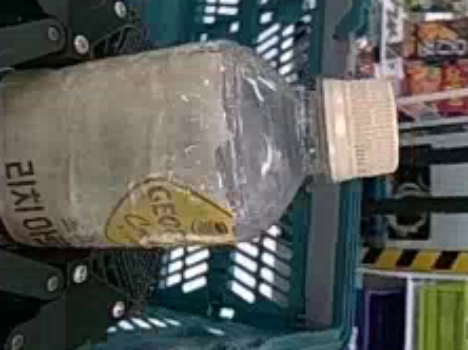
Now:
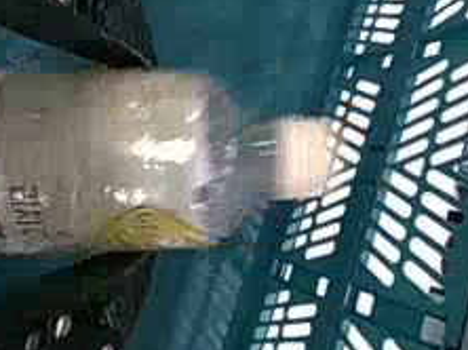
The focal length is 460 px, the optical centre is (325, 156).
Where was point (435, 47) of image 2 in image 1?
[268, 15]
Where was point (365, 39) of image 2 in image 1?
[213, 11]
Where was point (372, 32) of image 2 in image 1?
[218, 7]
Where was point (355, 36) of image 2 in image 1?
[201, 10]
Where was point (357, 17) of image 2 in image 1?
out of view
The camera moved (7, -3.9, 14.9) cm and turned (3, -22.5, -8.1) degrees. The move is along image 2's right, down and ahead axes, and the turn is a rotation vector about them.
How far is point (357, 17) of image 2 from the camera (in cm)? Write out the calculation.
In image 1: out of view, so can't triangulate
Estimated depth ~ 41.5 cm
